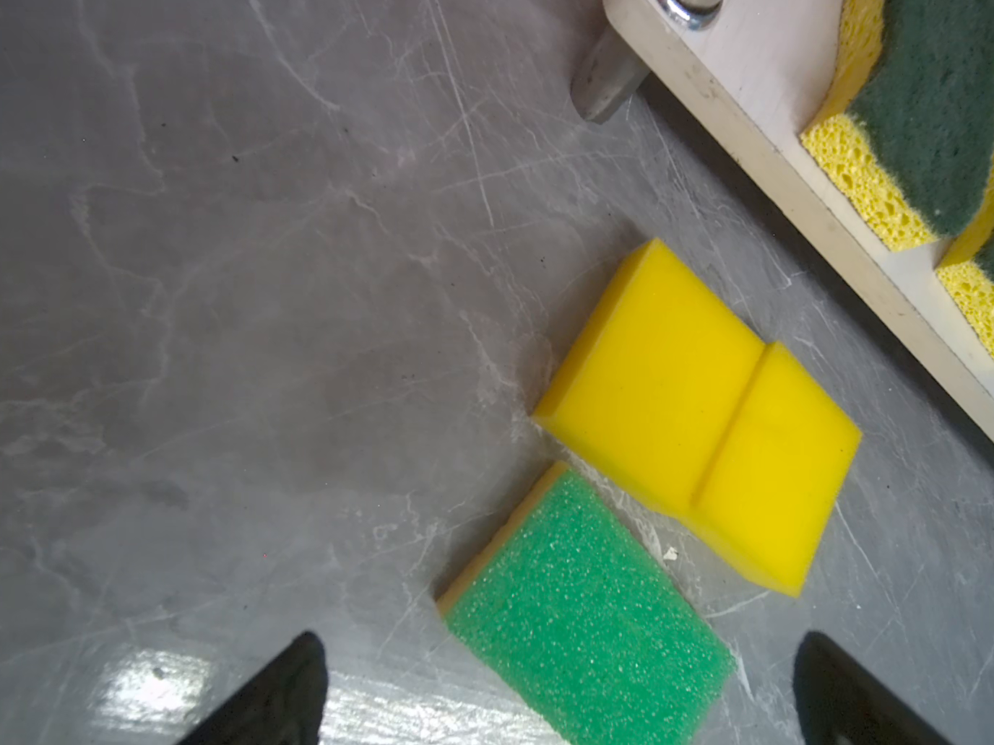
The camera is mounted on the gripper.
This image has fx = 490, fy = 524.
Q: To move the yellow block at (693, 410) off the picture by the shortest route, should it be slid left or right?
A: right
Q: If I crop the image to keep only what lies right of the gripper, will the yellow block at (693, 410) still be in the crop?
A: yes
